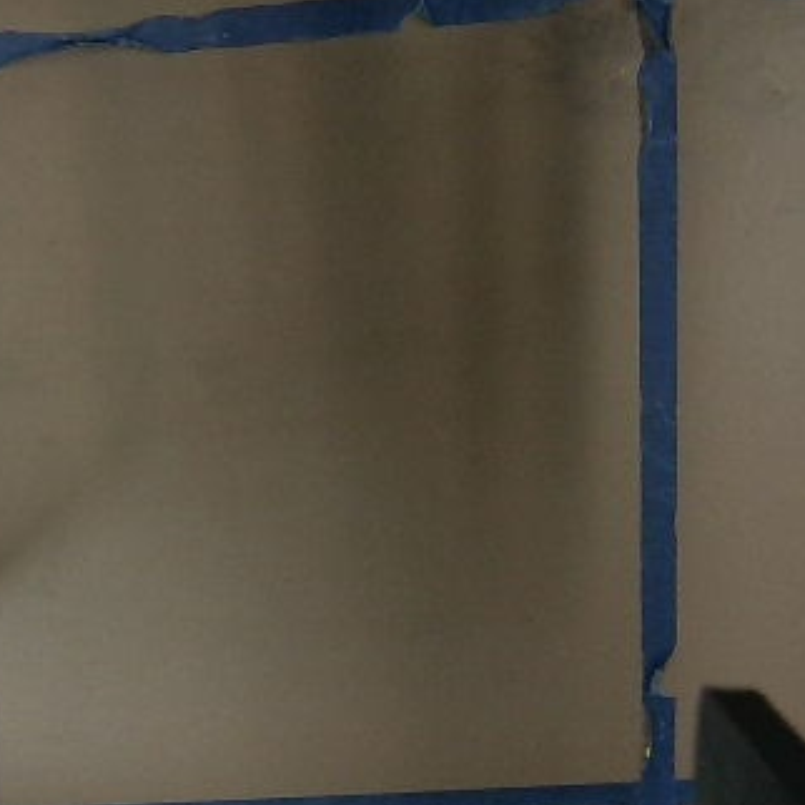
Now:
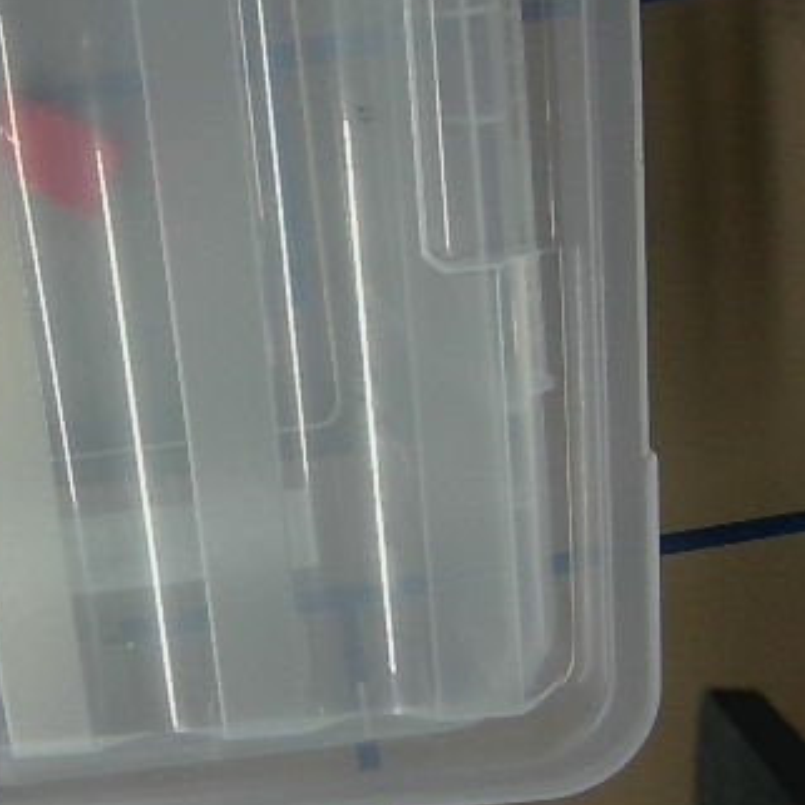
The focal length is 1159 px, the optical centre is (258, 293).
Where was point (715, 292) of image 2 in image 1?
[429, 471]
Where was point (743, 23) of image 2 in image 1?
[480, 80]
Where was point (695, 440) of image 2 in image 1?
[396, 674]
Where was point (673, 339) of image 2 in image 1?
[364, 532]
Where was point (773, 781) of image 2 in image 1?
on the gripper
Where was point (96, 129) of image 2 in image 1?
out of view
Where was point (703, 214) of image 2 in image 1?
[413, 358]
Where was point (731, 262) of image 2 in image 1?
[452, 430]
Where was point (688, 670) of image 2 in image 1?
out of view
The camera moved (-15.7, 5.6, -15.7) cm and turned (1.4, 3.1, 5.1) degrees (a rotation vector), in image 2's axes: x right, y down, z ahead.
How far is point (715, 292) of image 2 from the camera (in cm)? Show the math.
In image 1: (429, 471)
Lens distortion: small
Without the rotation = (429, 471) rotated by (-1.4, -3.1, -5.1) degrees = (382, 486)
Shift in x = 382 - 715 = -333 px
Pixels from centre = 382 - 258 = 124 px
Depth = (focal length · move right - pixels from centre · move ahead) / shift = (1159 · (-15.7) - 124 · (-15.7)) / (-333) = (-18196.3 - (-1946.8)) / (-333) = -16249.5 / (-333) = 48.8 cm
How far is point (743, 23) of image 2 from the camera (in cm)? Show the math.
In image 1: (480, 80)
Lens distortion: small
Without the rotation = (480, 80) rotated by (-1.4, -3.1, -5.1) degrees = (397, 95)
Shift in x = 397 - 743 = -346 px
Pixels from centre = 397 - 258 = 139 px
Depth = (focal length · move right - pixels from centre · move ahead) / shift = (1159 · (-15.7) - 139 · (-15.7)) / (-346) = (-18196.3 - (-2182.3)) / (-346) = -16014 / (-346) = 46.3 cm
